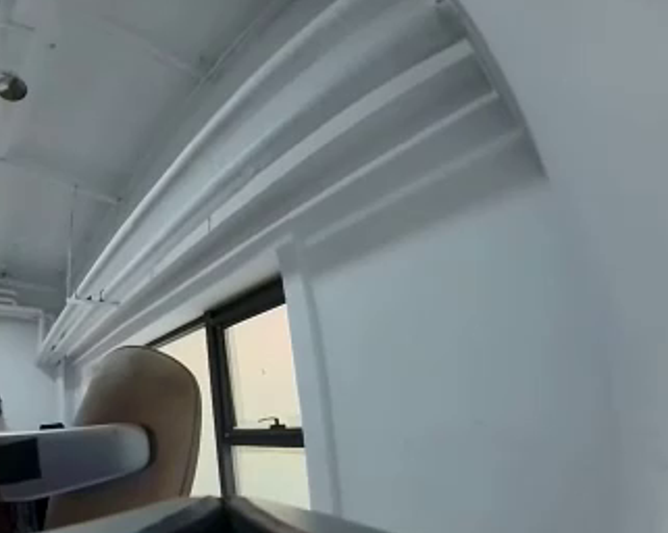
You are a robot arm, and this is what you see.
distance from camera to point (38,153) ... 2.03 m
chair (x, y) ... (144,411)
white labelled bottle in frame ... no
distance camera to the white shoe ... not in frame
